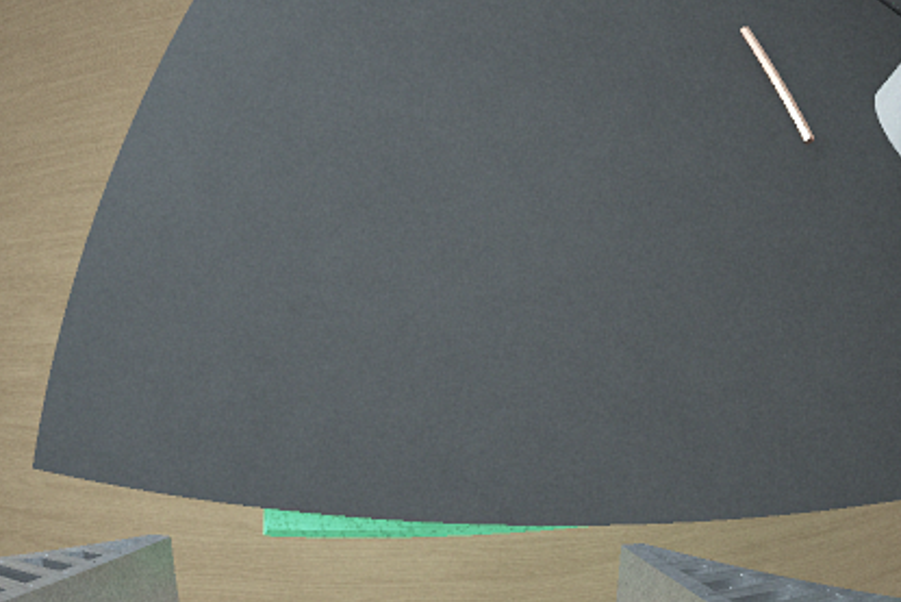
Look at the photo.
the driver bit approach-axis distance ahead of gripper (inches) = 4
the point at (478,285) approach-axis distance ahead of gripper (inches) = 2
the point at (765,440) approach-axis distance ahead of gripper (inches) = 2
